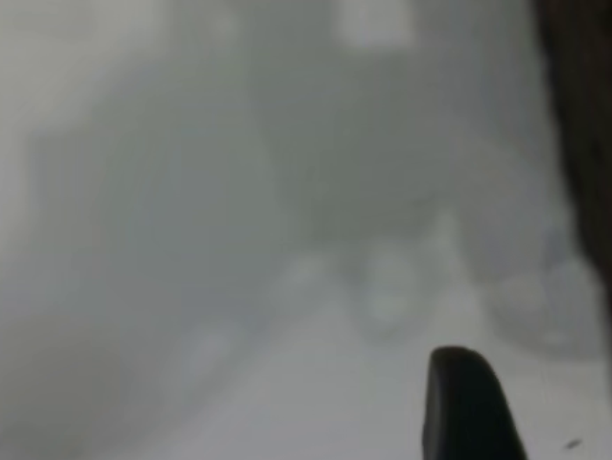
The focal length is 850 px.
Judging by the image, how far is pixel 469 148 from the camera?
27.2 cm

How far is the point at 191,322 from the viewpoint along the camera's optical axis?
276 mm

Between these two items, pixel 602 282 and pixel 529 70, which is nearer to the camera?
pixel 529 70

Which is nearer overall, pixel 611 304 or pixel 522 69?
pixel 522 69

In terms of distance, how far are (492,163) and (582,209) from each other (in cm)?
3.4

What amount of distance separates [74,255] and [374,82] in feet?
0.353

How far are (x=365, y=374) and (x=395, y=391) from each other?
0.012 metres

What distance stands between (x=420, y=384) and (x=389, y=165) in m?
0.077

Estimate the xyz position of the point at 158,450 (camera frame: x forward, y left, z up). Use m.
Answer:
(0.286, 0.049, -0.074)

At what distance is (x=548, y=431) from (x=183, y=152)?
0.159 meters

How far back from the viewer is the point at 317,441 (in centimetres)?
29.3

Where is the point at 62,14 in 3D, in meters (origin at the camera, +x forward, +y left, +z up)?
(0.246, 0.071, 0.063)

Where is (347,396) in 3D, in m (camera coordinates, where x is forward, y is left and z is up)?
(0.290, -0.014, -0.056)

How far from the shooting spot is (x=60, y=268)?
0.266 m

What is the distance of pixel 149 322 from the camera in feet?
0.899

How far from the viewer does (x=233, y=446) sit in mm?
289

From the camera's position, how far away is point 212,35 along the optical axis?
253mm

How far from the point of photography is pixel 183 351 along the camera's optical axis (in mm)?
278

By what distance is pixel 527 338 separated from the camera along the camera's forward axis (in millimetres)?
293

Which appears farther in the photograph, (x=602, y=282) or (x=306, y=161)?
(x=602, y=282)

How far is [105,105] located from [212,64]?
1.36 inches
